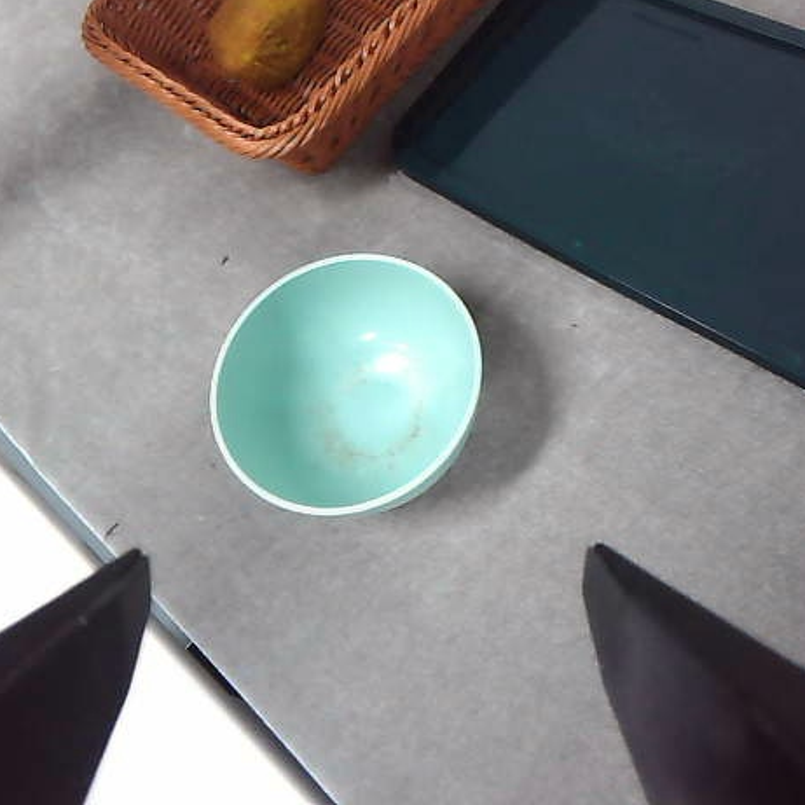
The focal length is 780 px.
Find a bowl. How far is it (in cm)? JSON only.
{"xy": [348, 385], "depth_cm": 38.8}
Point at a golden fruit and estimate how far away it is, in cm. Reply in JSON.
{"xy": [268, 20], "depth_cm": 44.2}
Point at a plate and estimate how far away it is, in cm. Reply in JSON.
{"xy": [685, 161], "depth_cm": 38.3}
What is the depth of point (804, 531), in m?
0.311
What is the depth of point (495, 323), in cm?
38.5
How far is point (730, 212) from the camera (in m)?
0.367
